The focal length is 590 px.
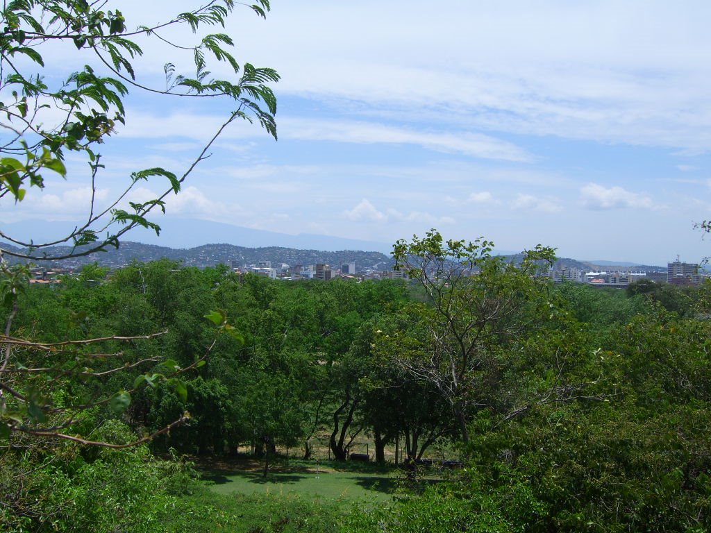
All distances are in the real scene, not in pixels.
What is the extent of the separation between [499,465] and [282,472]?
17.6m

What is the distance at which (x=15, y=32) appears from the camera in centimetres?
269

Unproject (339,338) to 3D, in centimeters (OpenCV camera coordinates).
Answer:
(-75, 343, 2794)

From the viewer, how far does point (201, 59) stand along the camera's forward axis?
3.04 m

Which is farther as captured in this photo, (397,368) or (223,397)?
(223,397)

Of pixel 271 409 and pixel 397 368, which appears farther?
pixel 271 409

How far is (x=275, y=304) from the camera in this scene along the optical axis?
2717 centimetres

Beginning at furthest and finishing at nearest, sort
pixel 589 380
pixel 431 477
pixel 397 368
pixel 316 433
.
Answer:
pixel 316 433
pixel 431 477
pixel 397 368
pixel 589 380

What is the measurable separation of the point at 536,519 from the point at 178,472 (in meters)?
8.54

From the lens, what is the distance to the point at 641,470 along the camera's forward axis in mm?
7012

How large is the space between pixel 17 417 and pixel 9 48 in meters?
1.84

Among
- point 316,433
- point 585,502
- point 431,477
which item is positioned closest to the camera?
point 585,502

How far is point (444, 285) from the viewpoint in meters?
12.0

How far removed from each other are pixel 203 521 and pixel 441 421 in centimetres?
1115

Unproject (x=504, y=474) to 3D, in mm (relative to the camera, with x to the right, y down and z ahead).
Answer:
(1983, 2769, 7789)

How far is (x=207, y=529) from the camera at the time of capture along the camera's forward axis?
36.4 ft

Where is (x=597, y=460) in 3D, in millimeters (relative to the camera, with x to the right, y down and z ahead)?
(3044, 2441, 7359)

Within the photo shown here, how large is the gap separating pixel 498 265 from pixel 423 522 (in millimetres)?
6154

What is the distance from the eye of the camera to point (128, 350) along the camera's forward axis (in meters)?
21.0

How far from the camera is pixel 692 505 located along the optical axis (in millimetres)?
6168

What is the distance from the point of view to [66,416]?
7445 mm

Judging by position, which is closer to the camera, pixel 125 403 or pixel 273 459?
pixel 125 403

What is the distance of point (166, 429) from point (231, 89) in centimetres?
171
